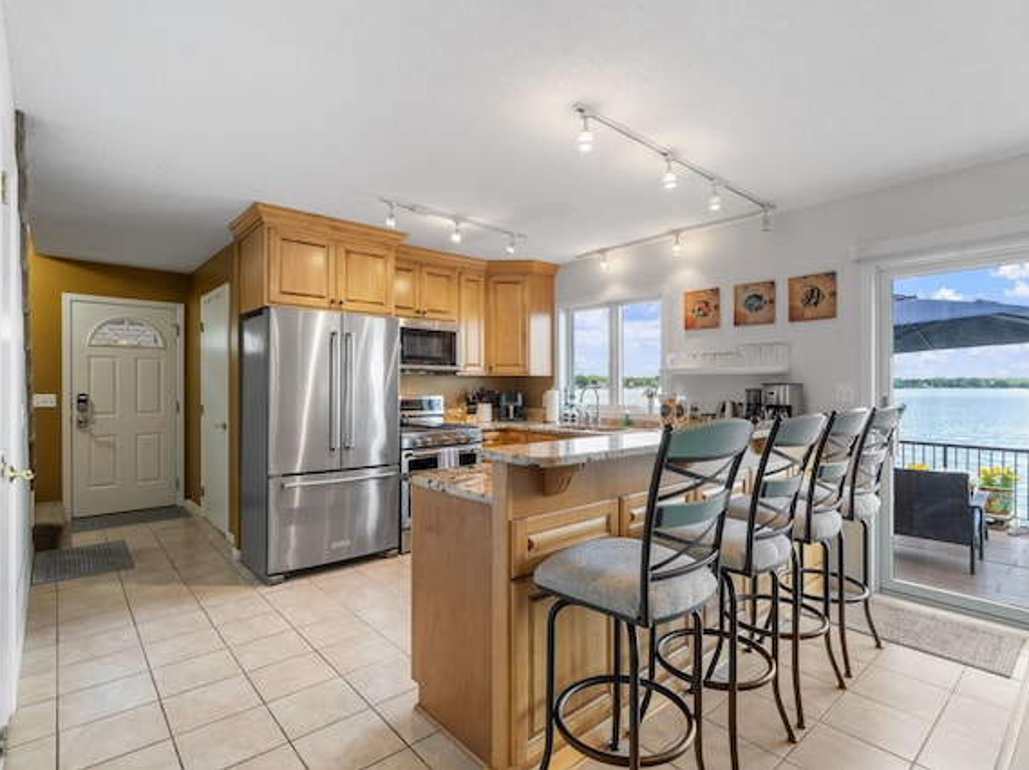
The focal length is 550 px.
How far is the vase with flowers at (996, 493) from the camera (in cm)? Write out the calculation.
Edges: (998, 465), (998, 521)
Actual size: about 31.4 cm
Size in pixels = 521 - 465 = 56 px
Depth = focal length * actual size / size in pixels = 550 * 31.4 / 56 = 308.4 cm
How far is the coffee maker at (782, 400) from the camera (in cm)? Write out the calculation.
Edges: (762, 400), (803, 400)
Actual size: about 26.9 cm
Size in pixels = 803 - 762 = 41 px
Depth = focal length * actual size / size in pixels = 550 * 26.9 / 41 = 360.9 cm
